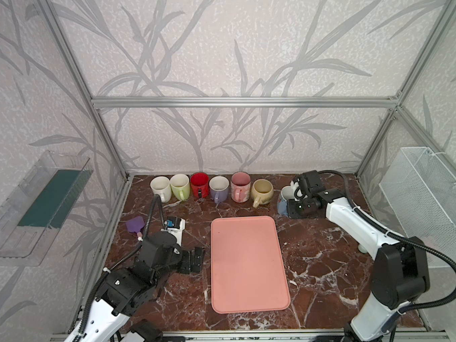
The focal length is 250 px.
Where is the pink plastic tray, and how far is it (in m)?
(246, 262), 0.932 m
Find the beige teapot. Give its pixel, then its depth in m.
(261, 190), 1.108 m
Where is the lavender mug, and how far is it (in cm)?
(219, 185), 112.3 cm
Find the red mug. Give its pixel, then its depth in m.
(200, 181), 1.098 m
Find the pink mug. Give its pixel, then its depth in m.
(240, 185), 1.031 m
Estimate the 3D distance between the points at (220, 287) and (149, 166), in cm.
70.8
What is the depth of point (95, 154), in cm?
104.1
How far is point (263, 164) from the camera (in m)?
1.254
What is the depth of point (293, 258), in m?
0.958
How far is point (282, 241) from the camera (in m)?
1.001
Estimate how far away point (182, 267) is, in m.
0.634
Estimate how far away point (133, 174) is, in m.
1.268
